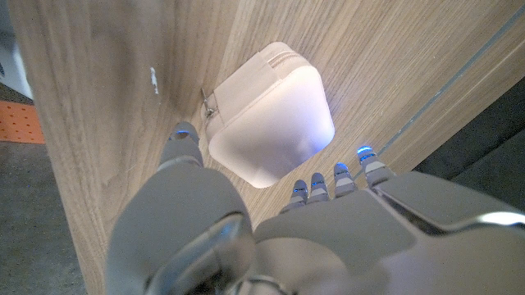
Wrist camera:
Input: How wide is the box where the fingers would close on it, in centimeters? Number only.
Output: 10
